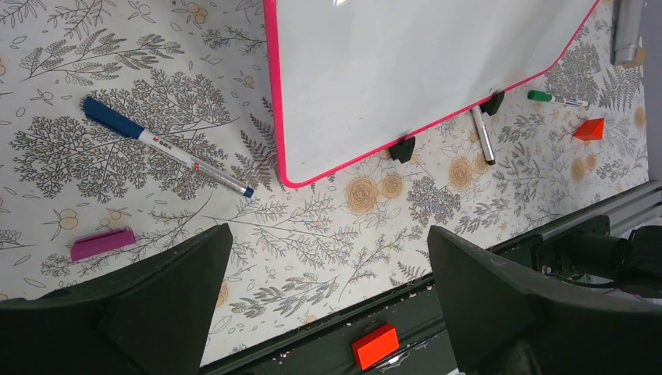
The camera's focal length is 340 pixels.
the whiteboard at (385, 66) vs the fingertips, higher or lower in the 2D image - higher
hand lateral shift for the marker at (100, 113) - left 170 millimetres
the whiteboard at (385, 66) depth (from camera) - 253 millimetres
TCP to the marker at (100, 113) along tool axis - 120 millimetres
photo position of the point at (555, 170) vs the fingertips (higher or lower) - higher
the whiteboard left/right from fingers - right 42 millimetres
